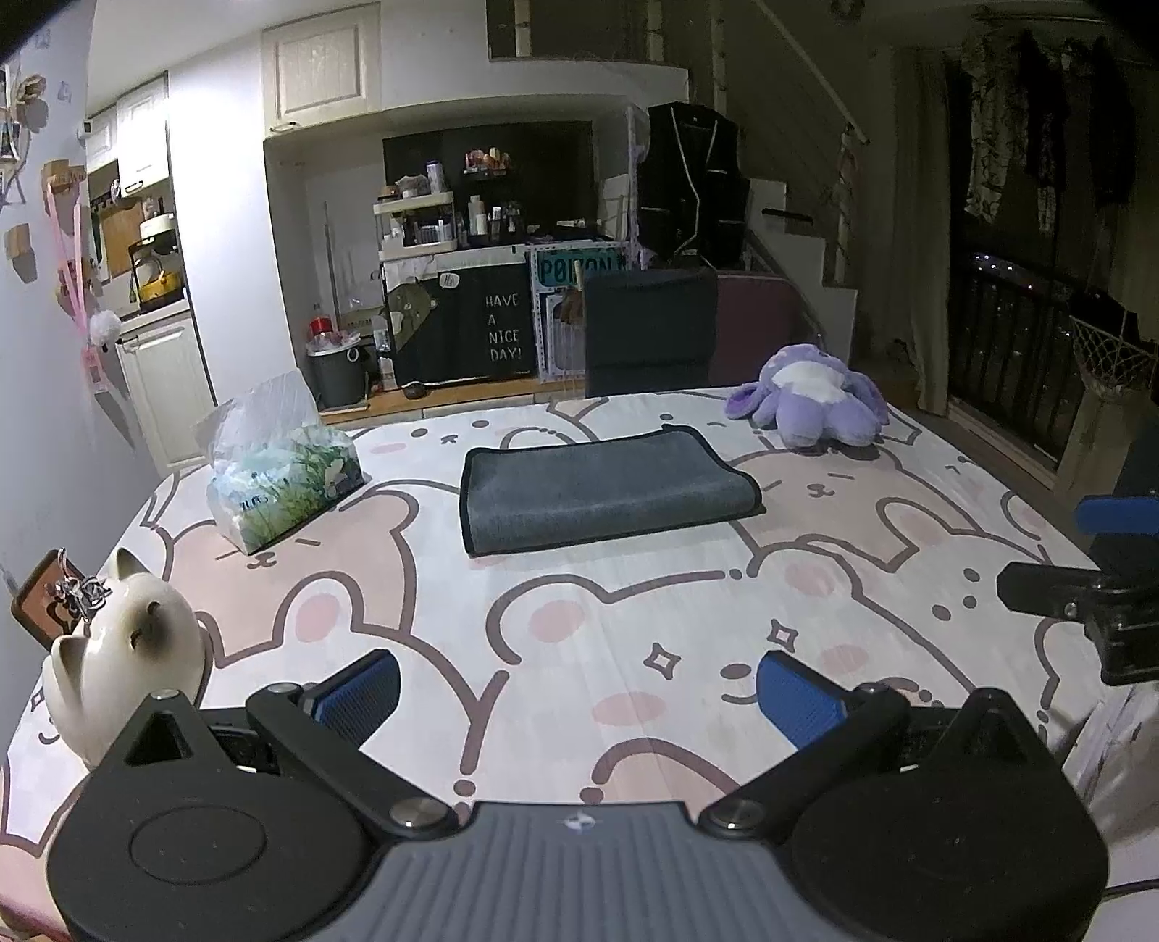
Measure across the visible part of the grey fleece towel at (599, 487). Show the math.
Actual size ≈ 30.1 cm
Opposite edges: (459, 504), (739, 472)
Size in the image = √((739 − 459)² + (504 − 472)²) = 282 px
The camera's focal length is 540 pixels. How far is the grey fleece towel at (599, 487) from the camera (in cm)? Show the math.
Distance = focal length × actual size / size in the image = 540 × 30.1 / 282 = 57.6 cm
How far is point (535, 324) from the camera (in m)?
2.162
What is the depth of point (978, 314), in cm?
223.6
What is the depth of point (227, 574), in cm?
48.8
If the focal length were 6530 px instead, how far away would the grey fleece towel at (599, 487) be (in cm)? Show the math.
Distance = focal length × actual size / size in the image = 6530 × 30.1 / 282 = 697.0 cm
